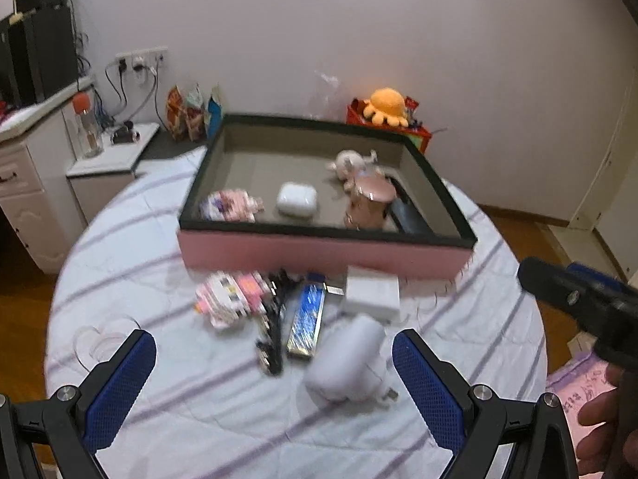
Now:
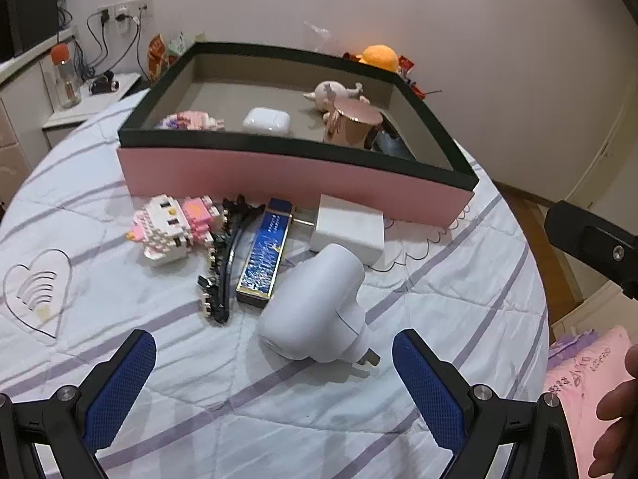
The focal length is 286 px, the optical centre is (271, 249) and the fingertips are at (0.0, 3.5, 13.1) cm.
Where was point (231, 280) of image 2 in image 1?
[282, 341]
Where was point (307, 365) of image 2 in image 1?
[343, 403]
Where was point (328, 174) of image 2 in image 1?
[353, 250]
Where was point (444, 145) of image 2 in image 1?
[447, 205]
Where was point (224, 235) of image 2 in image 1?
[274, 305]
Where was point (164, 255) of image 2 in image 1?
[228, 325]
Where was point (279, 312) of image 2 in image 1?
[320, 363]
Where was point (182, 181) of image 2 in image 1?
[233, 259]
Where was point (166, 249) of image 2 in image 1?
[230, 320]
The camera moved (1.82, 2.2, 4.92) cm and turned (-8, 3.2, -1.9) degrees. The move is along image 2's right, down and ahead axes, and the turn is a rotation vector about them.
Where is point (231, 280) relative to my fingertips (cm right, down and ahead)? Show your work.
Same point in image 1: (282, 341)
Lens distortion: small
With the camera's turn undone = (282, 341) rotated by (8, -3.2, 1.9) degrees = (264, 299)
Disparity in x = 264 - 231 = 33 px
Pixels from centre = 264 - 271 = -7 px
Depth = (focal length · move right - pixels from centre · move ahead) / disparity = (286 · 1.82 - (-7) · 4.92) / 33 = (520.52 - (-34.44)) / 33 = 554.96 / 33 = 16.8 cm
Right of the camera = (x - centre x) · depth / focal length = (231 - 271) · 16.8 / 286 = -2.3 cm
Down from the camera = (y - centre y) · depth / focal length = (280 - 249) · 16.8 / 286 = 1.8 cm
From the fingertips = (right, down, depth) - fingertips = (-2.3, 1.8, 16.8) - (0.0, 3.5, 13.1) = (-2.3, -1.7, 3.7) cm
Is that point where the fingertips would close? no
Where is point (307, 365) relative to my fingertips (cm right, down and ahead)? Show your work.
Same point in image 1: (343, 403)
Lens distortion: too large to triangulate
Estimated depth ≈ 15.0 cm
Right of the camera ≈ 2.0 cm
Down from the camera ≈ 6.5 cm
From the fingertips = (right, down, depth) - fingertips = (2.0, 6.5, 15.0) - (0.0, 3.5, 13.1) = (2.0, 3.0, 1.9) cm
Is that point where the fingertips would close? no
